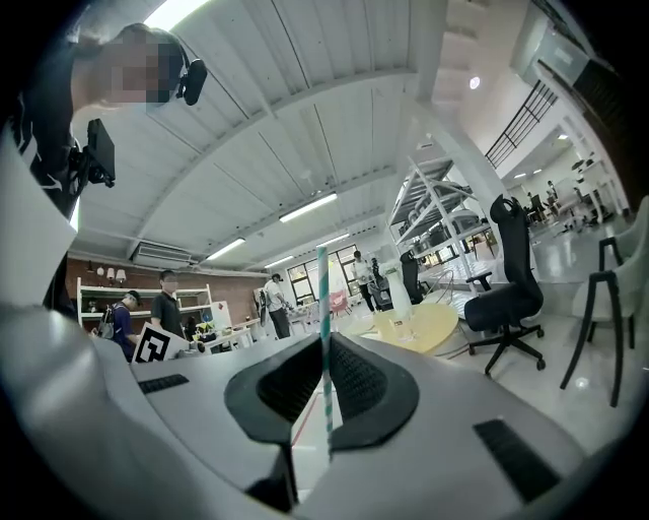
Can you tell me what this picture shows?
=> It is a wide fisheye view from a gripper with a striped stick-like object upright between its dark jaws, in a bright, open indoor space with several people, chairs, shelves and a round yellow table.
Need depth of the point at (348, 129) from the camera. In feet, please. Roughly is fine.
=> 6
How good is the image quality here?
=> It is brightly lit but somewhat soft, with strong fisheye distortion and dark corners.
